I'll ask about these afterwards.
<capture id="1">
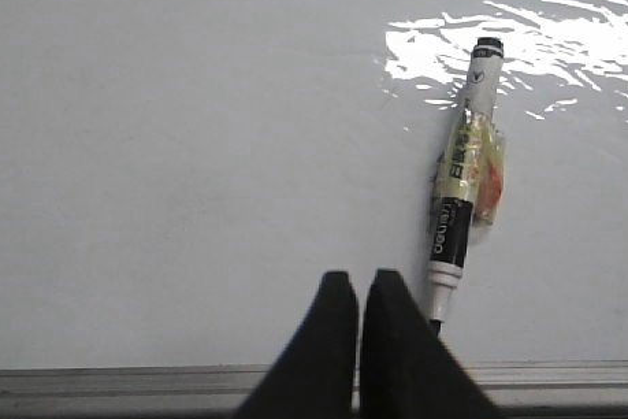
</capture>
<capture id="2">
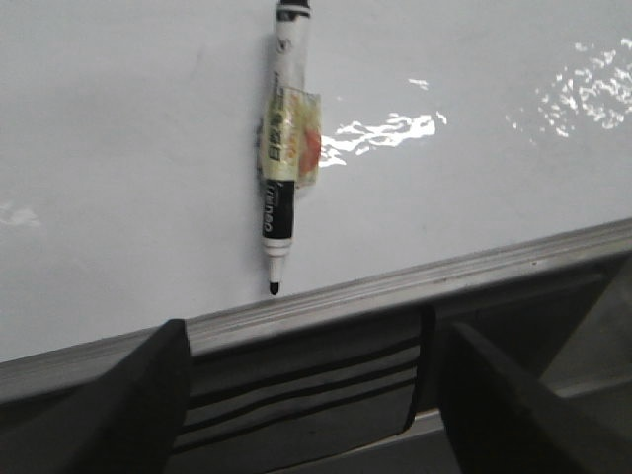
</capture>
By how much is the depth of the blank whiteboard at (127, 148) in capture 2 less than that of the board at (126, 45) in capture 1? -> 0.108 m
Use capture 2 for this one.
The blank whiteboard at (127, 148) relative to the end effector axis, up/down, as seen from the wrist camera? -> up by 0.021 m
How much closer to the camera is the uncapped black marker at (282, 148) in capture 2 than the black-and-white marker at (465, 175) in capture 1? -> 0.074 m
